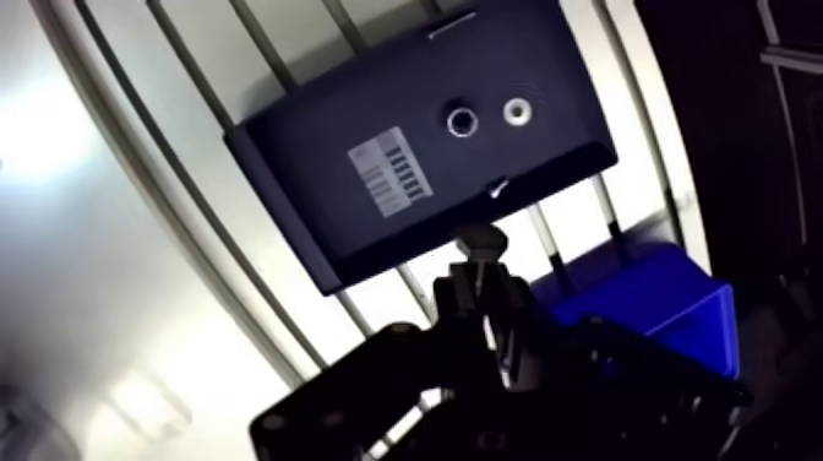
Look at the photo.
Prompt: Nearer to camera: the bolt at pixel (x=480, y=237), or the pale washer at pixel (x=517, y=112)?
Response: The bolt at pixel (x=480, y=237) and the pale washer at pixel (x=517, y=112) differ in depth, and the closer of them is the bolt.

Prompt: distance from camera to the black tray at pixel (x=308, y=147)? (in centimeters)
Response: The z-distance from the camera to the black tray at pixel (x=308, y=147) is 28.9 cm.

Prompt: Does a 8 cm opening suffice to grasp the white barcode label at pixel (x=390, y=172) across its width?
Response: Yes.

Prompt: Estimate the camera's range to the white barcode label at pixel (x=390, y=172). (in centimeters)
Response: The white barcode label at pixel (x=390, y=172) sits 29.5 cm from the camera.

